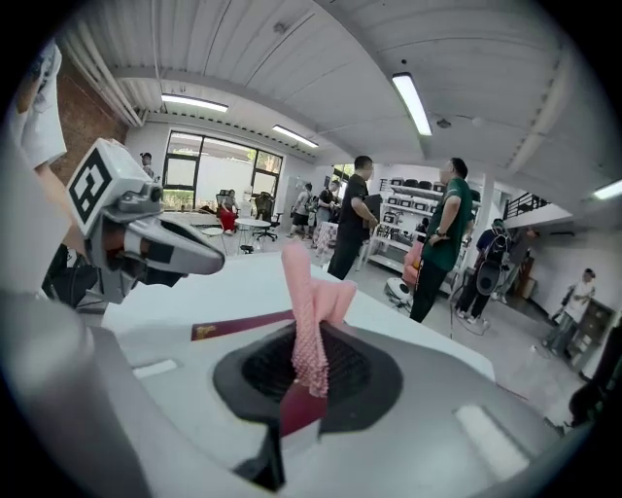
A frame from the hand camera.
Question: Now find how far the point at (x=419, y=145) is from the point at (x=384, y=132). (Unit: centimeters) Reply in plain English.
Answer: distance from the point at (x=384, y=132) to the point at (x=419, y=145) is roughly 77 cm

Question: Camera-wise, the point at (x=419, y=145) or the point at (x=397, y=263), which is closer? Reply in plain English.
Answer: Depth-wise, of the point at (x=419, y=145) and the point at (x=397, y=263), the nearer is the point at (x=419, y=145).

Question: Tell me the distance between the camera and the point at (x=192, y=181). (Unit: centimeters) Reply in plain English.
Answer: The photo places the point at (x=192, y=181) at a depth of 316 cm.

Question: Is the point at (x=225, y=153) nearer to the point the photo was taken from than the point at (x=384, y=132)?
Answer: Nope

